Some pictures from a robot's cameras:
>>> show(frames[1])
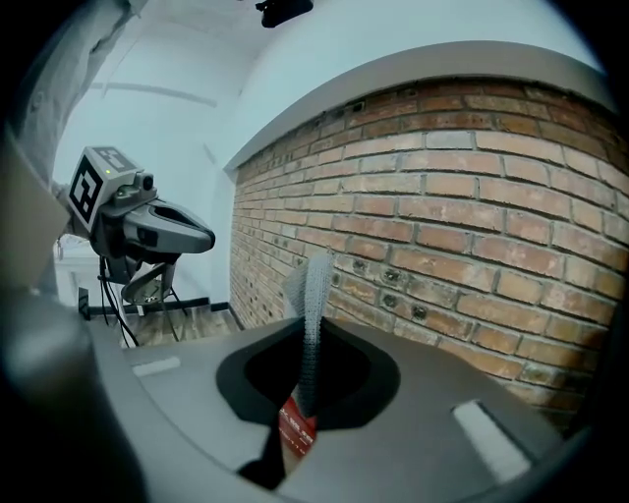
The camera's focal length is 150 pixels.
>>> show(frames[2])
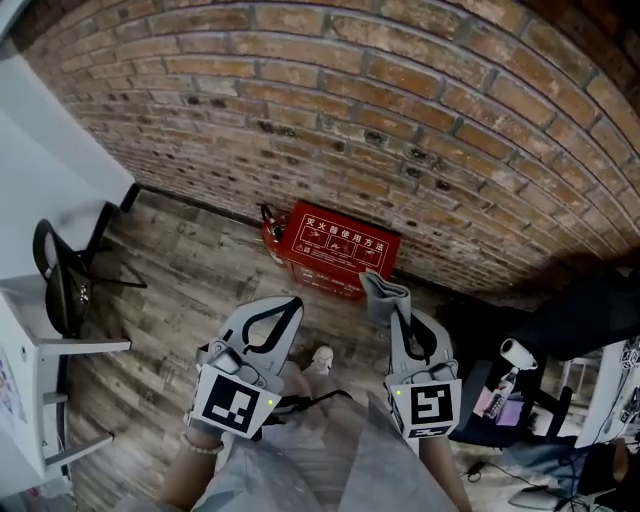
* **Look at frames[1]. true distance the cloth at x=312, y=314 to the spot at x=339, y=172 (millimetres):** 463
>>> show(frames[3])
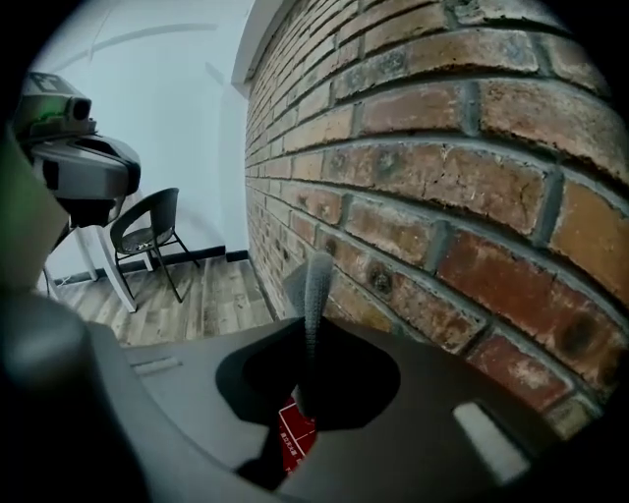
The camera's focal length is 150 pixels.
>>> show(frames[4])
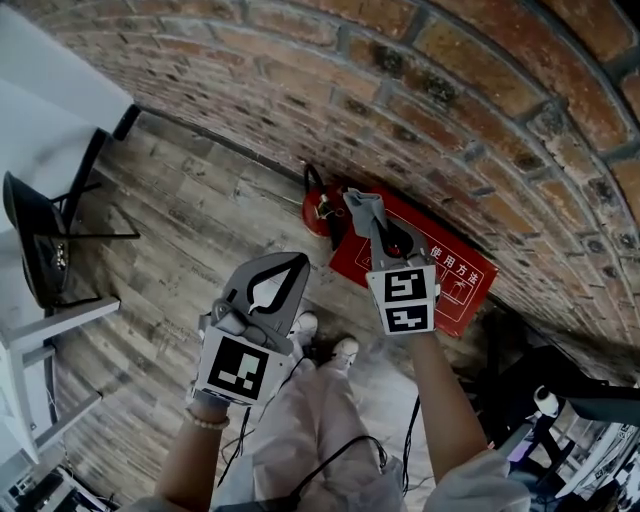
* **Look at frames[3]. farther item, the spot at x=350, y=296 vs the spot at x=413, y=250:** spot at x=350, y=296
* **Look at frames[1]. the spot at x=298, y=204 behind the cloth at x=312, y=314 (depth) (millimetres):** 498
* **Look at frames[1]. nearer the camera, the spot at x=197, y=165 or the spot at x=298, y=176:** spot at x=298, y=176
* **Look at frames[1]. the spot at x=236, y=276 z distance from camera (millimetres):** 1206
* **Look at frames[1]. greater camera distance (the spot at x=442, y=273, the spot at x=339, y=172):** spot at x=339, y=172
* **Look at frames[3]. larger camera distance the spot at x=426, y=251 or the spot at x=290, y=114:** spot at x=290, y=114
